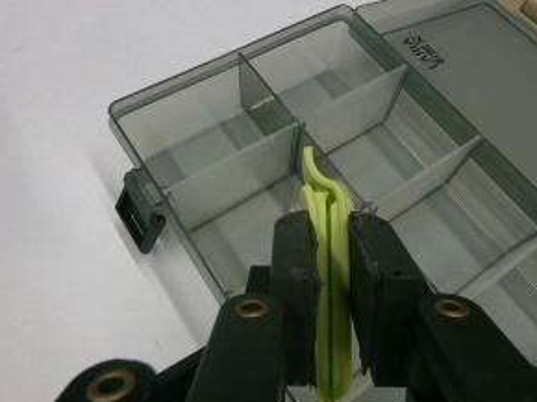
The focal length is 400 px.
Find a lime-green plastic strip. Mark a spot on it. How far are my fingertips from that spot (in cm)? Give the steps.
Where the fingertips would meet: pixel (327, 245), depth ≈ 11.2 cm
Lime-green plastic strip: pixel (324, 230), depth ≈ 9.2 cm
Ahead = object depth - fingertip depth = 9.2 - 11.2 = -2.0 cm
Right of the fingertips ≈ -0.2 cm
Down from the fingertips ≈ -0.5 cm
Distance = √(ahead² + right² + down²) = √((-2.0)² + (-0.2)² + (-0.5)²) = 2.1 cm
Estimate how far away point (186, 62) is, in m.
0.23
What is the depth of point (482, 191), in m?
0.20
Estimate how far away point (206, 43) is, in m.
0.24
